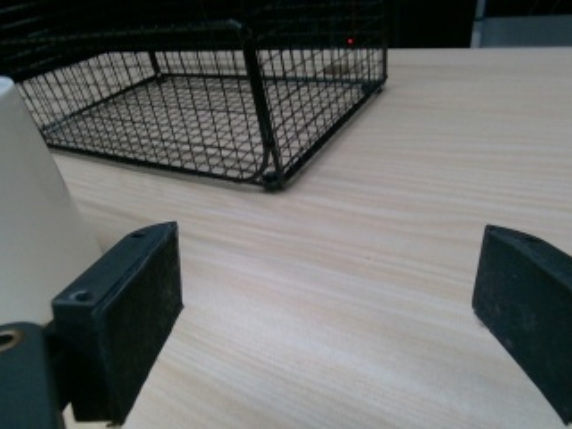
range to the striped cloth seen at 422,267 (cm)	striped cloth not visible
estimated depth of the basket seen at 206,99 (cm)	41.6
